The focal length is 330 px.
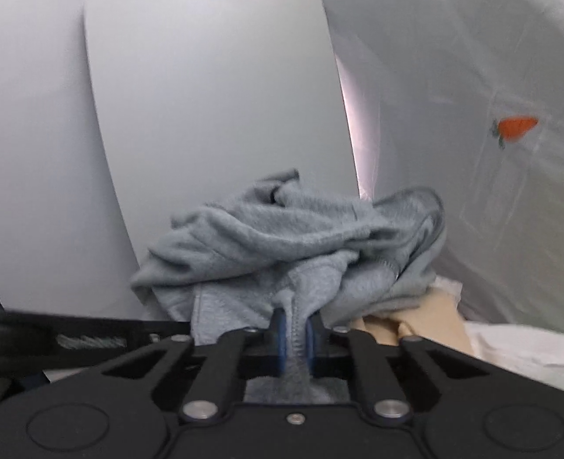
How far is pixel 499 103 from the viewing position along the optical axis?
0.289m

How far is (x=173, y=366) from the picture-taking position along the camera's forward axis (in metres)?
0.073

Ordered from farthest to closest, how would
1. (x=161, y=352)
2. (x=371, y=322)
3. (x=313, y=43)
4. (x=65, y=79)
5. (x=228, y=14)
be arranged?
1. (x=313, y=43)
2. (x=228, y=14)
3. (x=65, y=79)
4. (x=371, y=322)
5. (x=161, y=352)

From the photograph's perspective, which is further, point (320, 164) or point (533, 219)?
point (320, 164)

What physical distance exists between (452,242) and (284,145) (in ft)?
0.913

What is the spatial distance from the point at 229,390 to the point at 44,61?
18.97 inches

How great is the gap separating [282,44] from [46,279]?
48.6 cm

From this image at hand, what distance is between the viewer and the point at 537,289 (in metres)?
0.302

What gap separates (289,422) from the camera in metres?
0.053

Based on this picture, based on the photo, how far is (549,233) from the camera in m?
0.273

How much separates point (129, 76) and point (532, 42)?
469 millimetres

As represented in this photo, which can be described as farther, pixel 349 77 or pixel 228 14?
pixel 349 77

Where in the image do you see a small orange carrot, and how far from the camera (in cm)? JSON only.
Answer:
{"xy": [519, 127], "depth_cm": 27.6}

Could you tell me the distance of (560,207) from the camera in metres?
0.253

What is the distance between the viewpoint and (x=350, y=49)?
464 mm

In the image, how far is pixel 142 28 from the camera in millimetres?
346

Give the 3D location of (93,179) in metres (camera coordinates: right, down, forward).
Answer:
(-0.258, -0.068, 0.389)

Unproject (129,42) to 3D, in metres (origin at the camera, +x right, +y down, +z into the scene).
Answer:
(-0.202, -0.243, 0.343)
